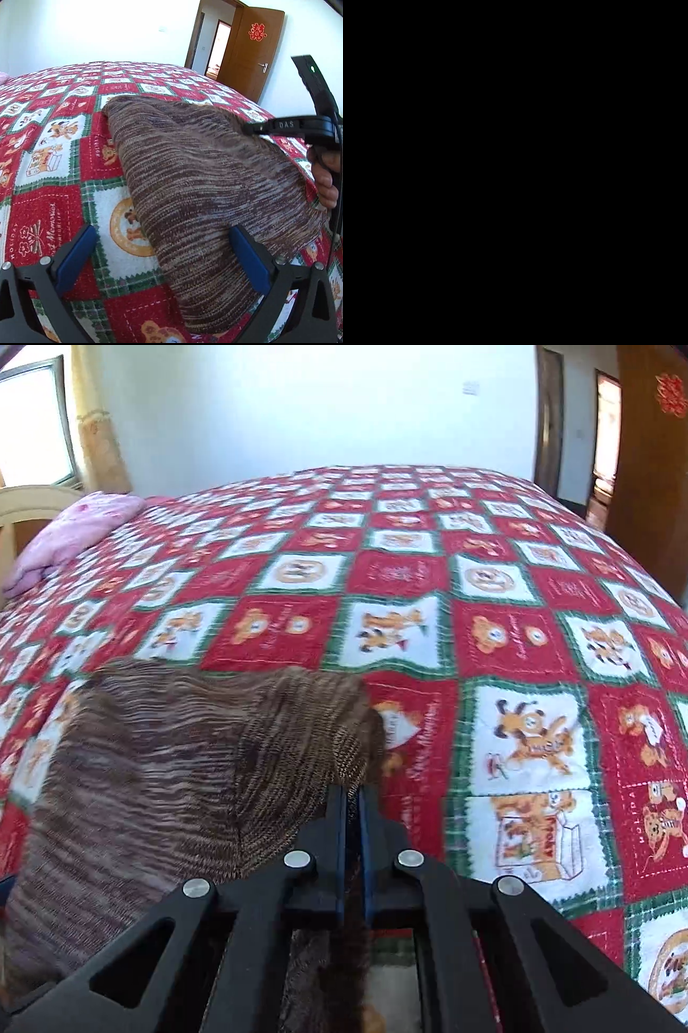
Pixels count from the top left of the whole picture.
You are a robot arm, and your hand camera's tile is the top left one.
At what distance from the camera does the point at (127, 260) appear?
a. 28.6 inches b. 7.1 inches c. 3.6 inches d. 14.3 inches
-> c
Roughly how much farther back than the point at (229, 280) is the point at (119, 145)?
a. 5.4 inches b. 2.6 inches
-> b
does the brown striped knitted garment seen at (193, 171) exceed 2 inches in distance from the camera
a. Yes b. No
-> a
What's nearer the camera in this picture, the point at (149, 63) or the point at (77, 296)?
a. the point at (149, 63) b. the point at (77, 296)
-> b
Give me the range from the camera to the point at (169, 247).
a. 7.0 inches b. 1.7 inches c. 3.4 inches d. 0.8 inches
-> c
